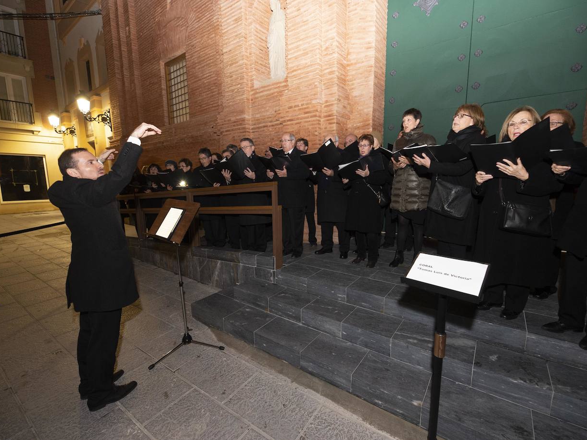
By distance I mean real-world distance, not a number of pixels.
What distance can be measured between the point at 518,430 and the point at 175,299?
427cm

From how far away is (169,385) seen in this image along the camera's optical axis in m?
2.46

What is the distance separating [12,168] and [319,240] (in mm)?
19114

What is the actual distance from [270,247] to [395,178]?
242cm

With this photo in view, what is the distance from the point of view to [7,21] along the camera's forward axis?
50.7 ft

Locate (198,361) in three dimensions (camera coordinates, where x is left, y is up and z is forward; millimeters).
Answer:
(974, -1470, 2772)

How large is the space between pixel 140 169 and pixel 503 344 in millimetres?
10713

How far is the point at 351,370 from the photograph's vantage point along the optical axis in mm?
2284

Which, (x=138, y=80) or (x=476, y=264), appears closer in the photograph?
(x=476, y=264)

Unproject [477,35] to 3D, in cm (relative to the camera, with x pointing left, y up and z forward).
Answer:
(-319, 319, 445)

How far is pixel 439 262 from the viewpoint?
1.38m

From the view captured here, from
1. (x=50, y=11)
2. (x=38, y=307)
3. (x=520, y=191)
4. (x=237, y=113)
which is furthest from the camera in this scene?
(x=50, y=11)

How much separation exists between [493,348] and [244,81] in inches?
262

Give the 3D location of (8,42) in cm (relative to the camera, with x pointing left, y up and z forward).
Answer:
(1596, 1001, 1550)

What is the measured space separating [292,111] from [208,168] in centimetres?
218

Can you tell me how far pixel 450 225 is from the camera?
267 centimetres

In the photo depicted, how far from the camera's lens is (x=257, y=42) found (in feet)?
20.7

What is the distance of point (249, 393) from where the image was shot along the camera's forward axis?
7.60ft

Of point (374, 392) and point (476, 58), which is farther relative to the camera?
point (476, 58)

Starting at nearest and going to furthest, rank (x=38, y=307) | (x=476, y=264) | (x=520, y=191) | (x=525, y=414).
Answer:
(x=476, y=264)
(x=525, y=414)
(x=520, y=191)
(x=38, y=307)

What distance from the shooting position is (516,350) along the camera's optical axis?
84.7 inches

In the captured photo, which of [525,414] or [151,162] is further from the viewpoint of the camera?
[151,162]

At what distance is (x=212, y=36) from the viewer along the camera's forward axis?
6.92m
